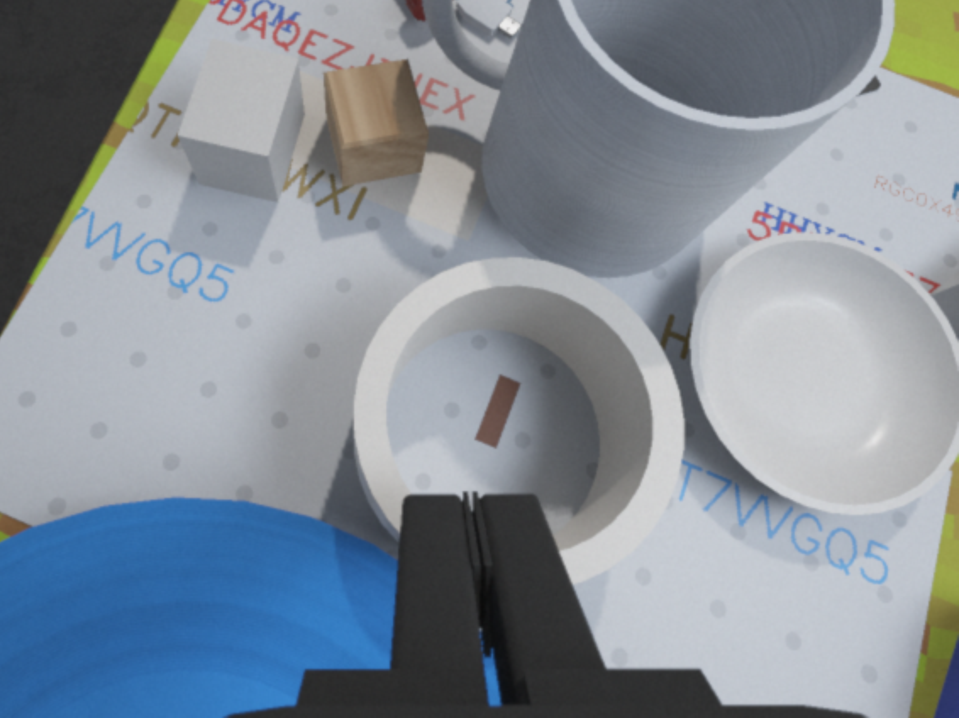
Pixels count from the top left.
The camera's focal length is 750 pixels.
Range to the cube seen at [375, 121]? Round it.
Approximately 25 cm.
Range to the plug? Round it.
Approximately 30 cm.
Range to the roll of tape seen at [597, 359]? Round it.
Approximately 24 cm.
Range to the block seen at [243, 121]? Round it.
Approximately 24 cm.
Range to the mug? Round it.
Approximately 27 cm.
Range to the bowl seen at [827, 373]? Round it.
Approximately 27 cm.
